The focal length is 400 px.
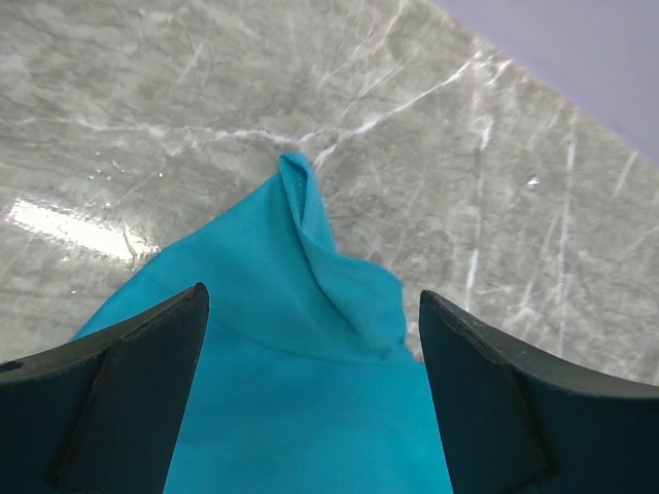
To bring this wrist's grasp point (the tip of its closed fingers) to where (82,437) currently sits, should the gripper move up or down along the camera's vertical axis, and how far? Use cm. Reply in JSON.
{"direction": "down", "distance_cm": 1.8}

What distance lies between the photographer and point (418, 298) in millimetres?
286

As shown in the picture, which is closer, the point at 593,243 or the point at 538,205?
the point at 538,205

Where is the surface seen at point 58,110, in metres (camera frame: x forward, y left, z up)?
(0.205, 0.139, 0.071)

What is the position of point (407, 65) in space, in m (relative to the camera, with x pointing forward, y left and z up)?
(0.292, -0.058, 0.134)

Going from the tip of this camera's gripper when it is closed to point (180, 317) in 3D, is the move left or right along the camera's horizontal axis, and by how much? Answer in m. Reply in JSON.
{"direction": "left", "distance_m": 0.039}

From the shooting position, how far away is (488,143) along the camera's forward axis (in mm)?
320

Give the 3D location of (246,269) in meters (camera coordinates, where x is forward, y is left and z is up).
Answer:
(0.234, 0.047, -0.011)

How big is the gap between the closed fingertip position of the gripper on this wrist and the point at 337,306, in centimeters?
10.6

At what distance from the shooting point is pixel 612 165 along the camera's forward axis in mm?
381

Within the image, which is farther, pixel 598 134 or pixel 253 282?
pixel 598 134

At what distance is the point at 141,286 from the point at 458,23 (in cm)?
30.0

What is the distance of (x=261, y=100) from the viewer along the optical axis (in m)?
0.25

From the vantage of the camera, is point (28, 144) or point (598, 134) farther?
point (598, 134)

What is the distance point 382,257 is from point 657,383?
334 millimetres

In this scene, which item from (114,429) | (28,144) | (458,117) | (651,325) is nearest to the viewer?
(114,429)

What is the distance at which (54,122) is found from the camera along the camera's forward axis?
20.4 cm

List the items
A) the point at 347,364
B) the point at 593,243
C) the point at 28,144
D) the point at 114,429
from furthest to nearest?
1. the point at 593,243
2. the point at 347,364
3. the point at 28,144
4. the point at 114,429

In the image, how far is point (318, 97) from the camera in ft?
0.86

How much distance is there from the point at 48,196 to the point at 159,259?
0.201ft

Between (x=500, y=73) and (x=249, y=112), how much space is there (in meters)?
0.22

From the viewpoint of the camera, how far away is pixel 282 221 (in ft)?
0.80

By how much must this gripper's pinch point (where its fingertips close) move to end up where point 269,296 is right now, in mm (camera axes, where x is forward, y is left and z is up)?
(89, 29, -10)

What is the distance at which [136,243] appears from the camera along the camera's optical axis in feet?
0.71

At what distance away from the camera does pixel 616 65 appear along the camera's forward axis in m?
0.31

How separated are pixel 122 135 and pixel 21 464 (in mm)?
191

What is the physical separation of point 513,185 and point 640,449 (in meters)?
0.31
